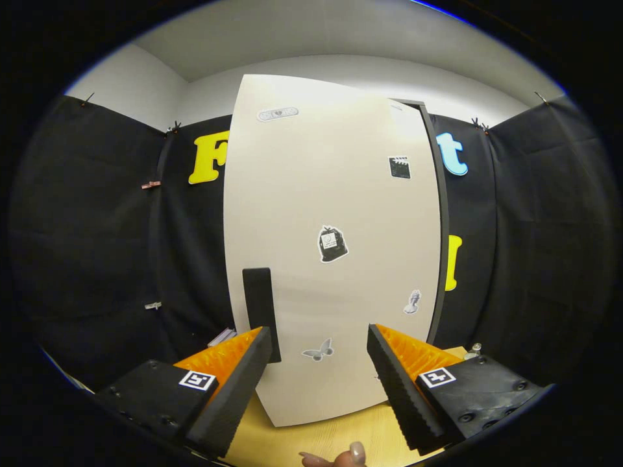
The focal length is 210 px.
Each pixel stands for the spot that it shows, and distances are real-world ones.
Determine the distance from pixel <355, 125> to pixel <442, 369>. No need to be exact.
36 cm
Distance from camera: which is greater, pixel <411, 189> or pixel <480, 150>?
pixel <480, 150>
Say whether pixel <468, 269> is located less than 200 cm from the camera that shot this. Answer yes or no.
yes
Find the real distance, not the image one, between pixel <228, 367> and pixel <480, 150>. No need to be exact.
132 cm
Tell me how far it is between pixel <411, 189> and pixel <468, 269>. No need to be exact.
83 cm
